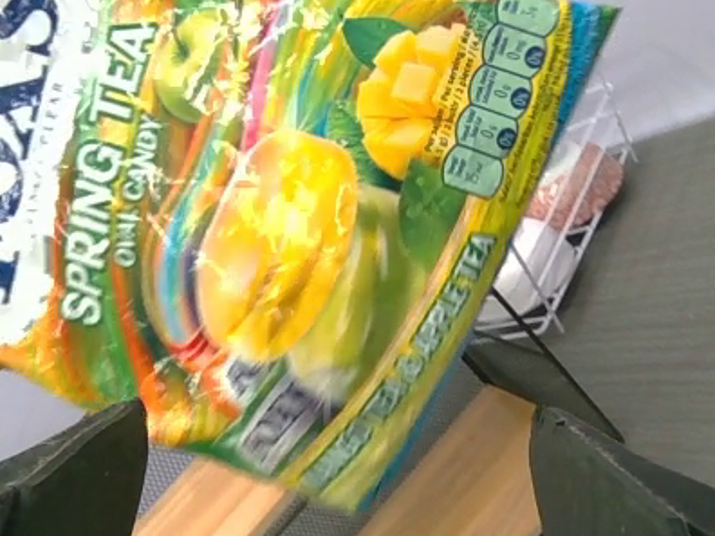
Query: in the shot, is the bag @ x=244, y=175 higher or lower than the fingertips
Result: higher
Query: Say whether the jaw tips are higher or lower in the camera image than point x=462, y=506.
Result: higher
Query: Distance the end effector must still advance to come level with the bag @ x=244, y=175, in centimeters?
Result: 4.4 cm
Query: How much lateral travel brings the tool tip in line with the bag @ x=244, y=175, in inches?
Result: 0.8 in to the left
